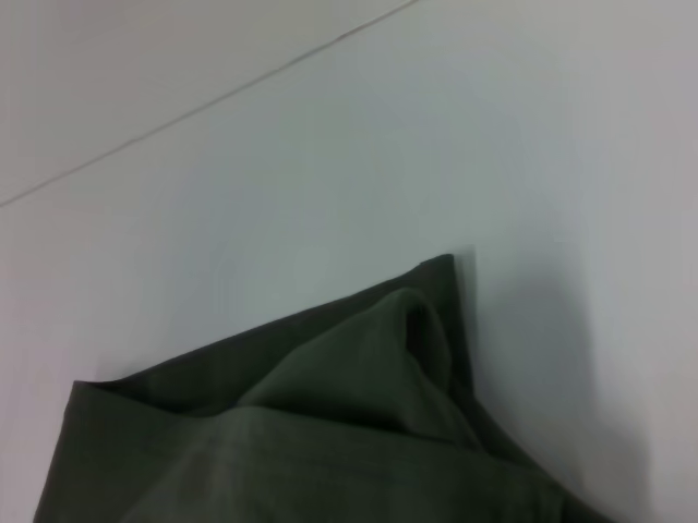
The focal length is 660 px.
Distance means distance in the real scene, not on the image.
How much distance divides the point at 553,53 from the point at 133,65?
0.32 metres

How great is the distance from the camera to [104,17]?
0.52 metres

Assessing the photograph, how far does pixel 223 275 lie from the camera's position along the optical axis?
13.57 inches

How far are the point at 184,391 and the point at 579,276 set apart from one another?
19.5cm

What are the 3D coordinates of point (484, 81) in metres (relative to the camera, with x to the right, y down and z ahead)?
(0.054, -0.077, 0.280)

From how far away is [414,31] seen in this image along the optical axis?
31.3cm

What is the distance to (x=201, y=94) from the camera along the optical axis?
40.7 centimetres

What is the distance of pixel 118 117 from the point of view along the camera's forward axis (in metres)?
0.46

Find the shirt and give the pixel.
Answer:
(360, 403)

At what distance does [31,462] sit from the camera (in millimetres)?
403

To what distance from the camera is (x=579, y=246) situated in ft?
0.76

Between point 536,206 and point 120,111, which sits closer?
point 536,206

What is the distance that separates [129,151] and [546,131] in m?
0.29

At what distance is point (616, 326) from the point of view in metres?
0.22

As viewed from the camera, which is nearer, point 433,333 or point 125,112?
point 433,333

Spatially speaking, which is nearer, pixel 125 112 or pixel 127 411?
pixel 127 411

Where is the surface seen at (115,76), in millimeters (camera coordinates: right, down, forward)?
(-173, -135, 479)

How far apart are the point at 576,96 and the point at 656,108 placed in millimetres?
31
